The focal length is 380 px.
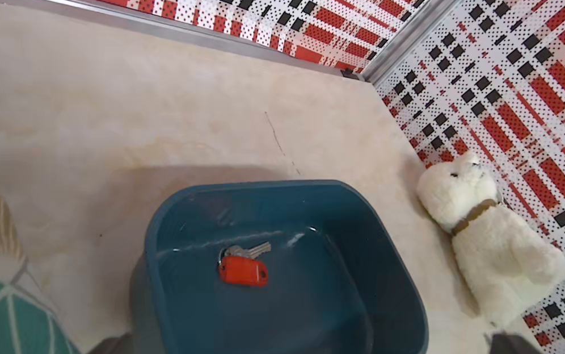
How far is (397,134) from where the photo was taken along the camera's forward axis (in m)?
0.730

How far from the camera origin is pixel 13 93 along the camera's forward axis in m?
0.311

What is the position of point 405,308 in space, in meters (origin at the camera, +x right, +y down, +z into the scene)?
(0.120, 0.116, 0.371)

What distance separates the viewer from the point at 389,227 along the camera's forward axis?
533 millimetres

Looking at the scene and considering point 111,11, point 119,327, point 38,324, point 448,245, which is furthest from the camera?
point 448,245

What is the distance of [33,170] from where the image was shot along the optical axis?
0.287 meters

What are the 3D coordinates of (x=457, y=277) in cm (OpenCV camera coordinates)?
(26.5, 13.9, 57.1)

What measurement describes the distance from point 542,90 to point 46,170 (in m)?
0.724

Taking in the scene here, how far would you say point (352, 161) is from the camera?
0.571 metres

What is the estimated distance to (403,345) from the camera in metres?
0.354

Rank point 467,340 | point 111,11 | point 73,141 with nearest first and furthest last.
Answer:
point 73,141, point 111,11, point 467,340

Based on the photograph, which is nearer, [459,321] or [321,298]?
[321,298]

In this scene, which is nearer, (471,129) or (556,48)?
(556,48)

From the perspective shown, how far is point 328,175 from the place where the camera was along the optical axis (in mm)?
513

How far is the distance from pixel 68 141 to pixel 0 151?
0.045m

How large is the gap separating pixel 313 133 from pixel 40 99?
13.02 inches

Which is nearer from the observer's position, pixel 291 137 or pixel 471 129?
pixel 291 137

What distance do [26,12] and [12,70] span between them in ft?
0.245

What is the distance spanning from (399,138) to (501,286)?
0.303 meters

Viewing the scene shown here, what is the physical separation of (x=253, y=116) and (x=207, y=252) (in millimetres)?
202

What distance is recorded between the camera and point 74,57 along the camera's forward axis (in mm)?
365

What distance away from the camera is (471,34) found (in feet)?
2.308

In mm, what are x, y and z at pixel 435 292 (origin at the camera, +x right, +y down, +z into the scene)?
(209, 143, 515)
